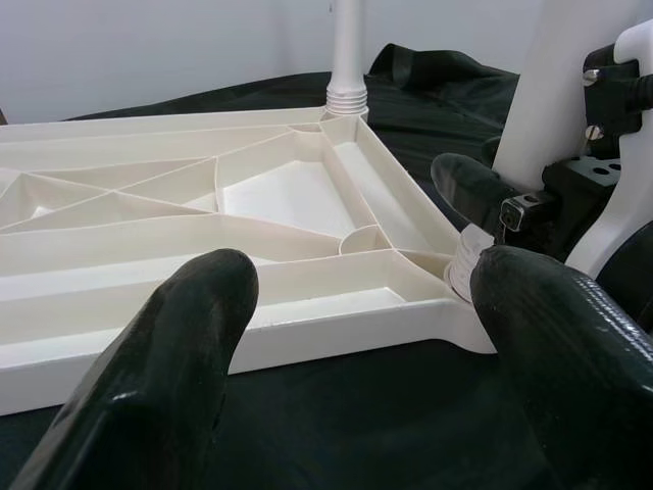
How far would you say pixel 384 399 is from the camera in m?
0.202

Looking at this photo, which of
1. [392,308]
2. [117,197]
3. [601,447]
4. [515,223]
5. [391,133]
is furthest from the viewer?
[391,133]

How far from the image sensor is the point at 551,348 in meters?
0.068

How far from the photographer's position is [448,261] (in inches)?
9.69

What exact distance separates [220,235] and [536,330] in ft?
0.750

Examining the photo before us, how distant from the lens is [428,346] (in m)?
0.225

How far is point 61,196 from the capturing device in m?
0.302

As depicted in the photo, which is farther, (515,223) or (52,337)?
(52,337)

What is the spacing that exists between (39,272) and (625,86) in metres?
0.304

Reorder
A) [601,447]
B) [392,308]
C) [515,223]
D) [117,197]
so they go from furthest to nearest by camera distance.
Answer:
[117,197] > [392,308] > [515,223] > [601,447]

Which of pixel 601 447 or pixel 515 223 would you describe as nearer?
pixel 601 447

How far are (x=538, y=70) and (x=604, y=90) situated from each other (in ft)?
0.122

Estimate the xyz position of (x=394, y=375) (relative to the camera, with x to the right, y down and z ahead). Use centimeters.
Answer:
(3.2, 6.7, 21.2)

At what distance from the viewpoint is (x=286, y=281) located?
234 millimetres

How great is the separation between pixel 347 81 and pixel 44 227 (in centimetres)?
30.2

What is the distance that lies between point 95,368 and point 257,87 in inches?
21.97

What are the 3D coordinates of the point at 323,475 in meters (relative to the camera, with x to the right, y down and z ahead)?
(-0.003, 0.097, 0.174)

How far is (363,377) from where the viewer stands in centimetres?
21.1

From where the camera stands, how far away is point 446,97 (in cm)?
57.1

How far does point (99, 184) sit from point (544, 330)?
340 millimetres

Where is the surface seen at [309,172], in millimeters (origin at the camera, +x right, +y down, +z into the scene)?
(-20, -66, 377)

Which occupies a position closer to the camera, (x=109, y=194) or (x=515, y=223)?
(x=515, y=223)

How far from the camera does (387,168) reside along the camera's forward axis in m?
0.355
